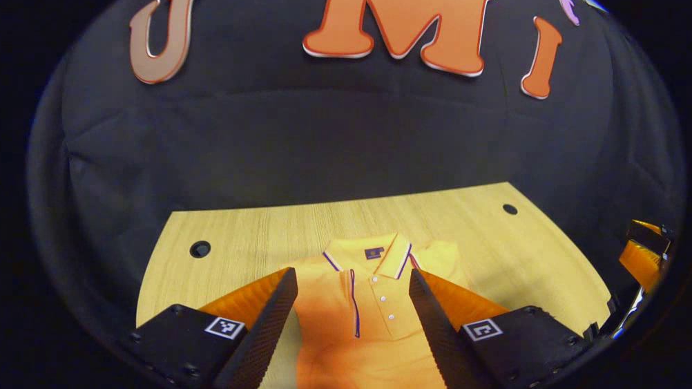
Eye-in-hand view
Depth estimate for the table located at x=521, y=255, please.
15.4in
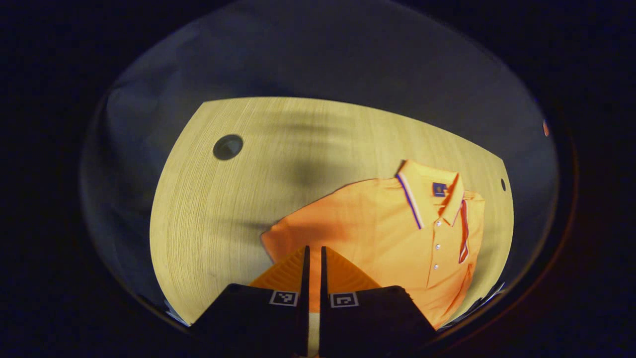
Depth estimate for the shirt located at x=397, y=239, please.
7.0in
